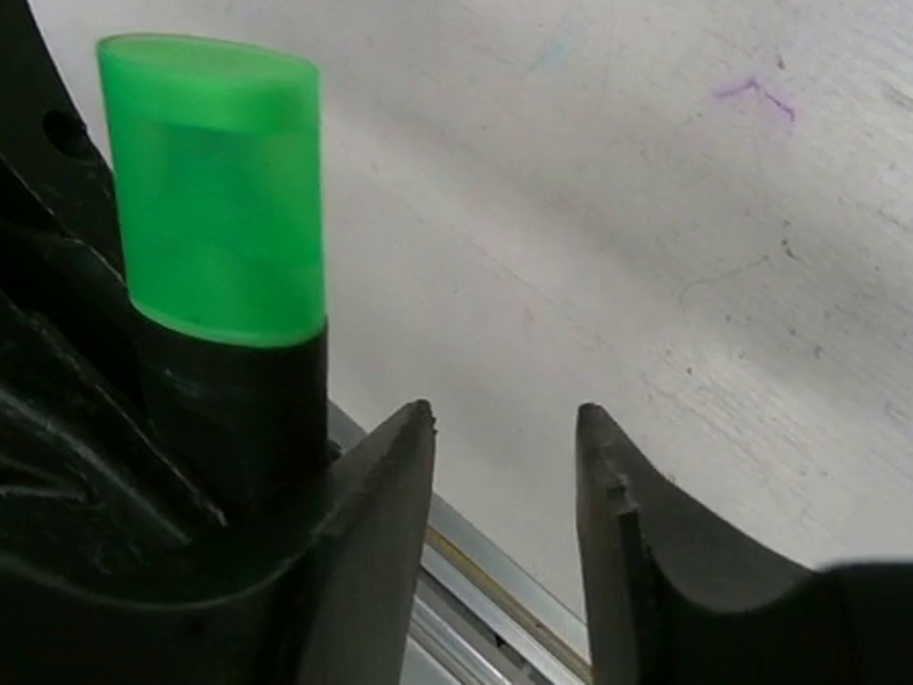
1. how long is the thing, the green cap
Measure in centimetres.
Around 3.5 cm
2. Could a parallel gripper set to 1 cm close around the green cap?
No
